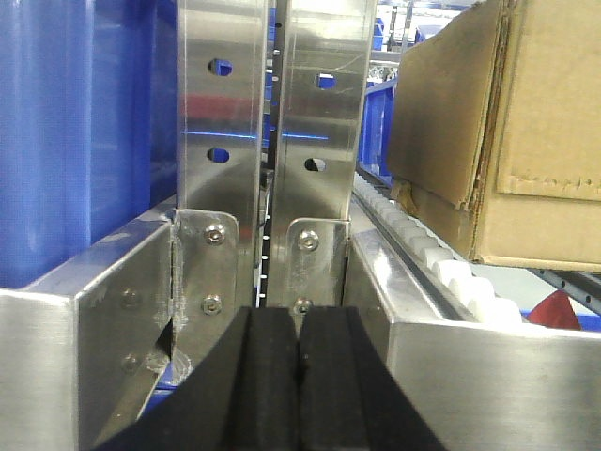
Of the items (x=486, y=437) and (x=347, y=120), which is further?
(x=347, y=120)

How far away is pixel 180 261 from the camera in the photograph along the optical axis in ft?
0.920

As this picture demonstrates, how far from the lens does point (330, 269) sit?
291 mm

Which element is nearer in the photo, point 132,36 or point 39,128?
point 39,128

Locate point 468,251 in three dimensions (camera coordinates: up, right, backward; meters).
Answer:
(-0.033, 0.124, -0.323)

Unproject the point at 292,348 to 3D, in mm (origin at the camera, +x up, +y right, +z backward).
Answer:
(-27, 1, -87)

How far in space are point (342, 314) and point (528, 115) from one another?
0.243m

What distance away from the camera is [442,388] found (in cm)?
15.4

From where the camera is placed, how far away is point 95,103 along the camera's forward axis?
21.1cm

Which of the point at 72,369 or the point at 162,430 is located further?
the point at 72,369

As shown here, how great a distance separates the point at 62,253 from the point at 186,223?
0.244 feet

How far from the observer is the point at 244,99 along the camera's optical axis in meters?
0.251

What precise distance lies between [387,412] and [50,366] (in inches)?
5.04

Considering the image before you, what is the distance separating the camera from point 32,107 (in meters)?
0.176

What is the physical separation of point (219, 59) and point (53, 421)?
0.584ft

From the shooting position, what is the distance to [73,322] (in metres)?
0.154

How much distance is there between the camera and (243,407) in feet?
0.243

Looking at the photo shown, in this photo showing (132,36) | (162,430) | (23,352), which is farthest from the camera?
(132,36)

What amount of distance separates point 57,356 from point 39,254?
0.056 meters

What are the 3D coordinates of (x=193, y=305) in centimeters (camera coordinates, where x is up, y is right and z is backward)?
(-6.2, -5.9, -28.5)

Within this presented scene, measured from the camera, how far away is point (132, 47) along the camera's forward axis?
0.263m

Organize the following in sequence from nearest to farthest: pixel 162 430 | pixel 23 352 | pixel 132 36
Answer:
pixel 162 430
pixel 23 352
pixel 132 36

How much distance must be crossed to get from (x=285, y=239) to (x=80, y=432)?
5.81 inches
